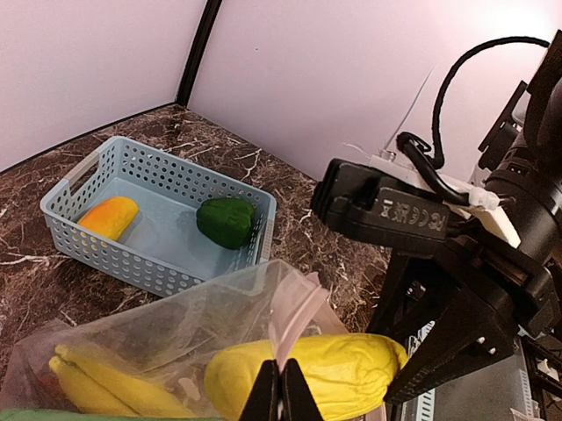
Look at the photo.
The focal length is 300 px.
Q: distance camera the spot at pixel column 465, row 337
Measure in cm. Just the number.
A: 10.7
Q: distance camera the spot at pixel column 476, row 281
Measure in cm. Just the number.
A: 11.3
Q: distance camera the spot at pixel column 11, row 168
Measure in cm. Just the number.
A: 39.6
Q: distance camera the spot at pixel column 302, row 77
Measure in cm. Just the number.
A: 73.2
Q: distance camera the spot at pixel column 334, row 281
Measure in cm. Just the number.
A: 51.9
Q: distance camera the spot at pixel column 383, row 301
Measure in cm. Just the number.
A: 16.7
